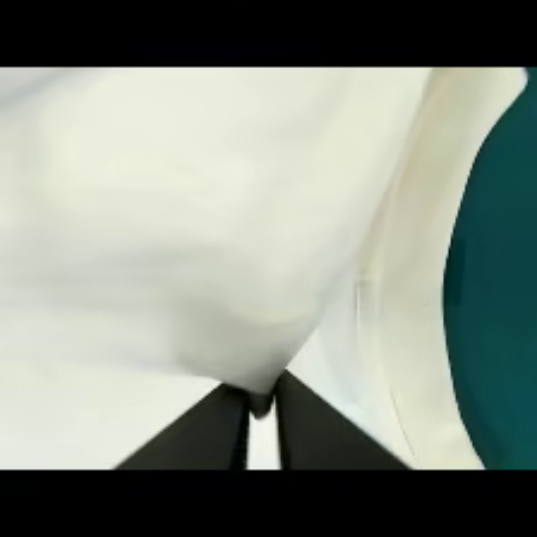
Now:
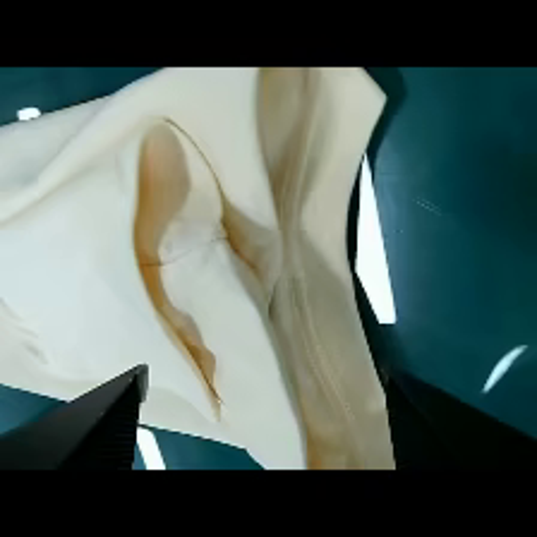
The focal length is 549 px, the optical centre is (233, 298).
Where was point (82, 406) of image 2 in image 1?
on the gripper
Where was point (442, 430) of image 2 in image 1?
on the gripper
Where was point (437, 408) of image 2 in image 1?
on the gripper
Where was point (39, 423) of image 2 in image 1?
on the gripper
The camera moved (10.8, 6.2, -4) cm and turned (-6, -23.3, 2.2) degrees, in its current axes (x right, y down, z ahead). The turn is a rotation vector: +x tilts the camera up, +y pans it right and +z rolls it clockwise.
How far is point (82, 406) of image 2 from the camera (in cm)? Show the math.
Match in image 1: it moves with the camera, so can't triangulate
Depth: about 13.6 cm
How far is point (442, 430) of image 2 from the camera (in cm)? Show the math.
Match in image 1: it moves with the camera, so can't triangulate
Depth: about 12.1 cm
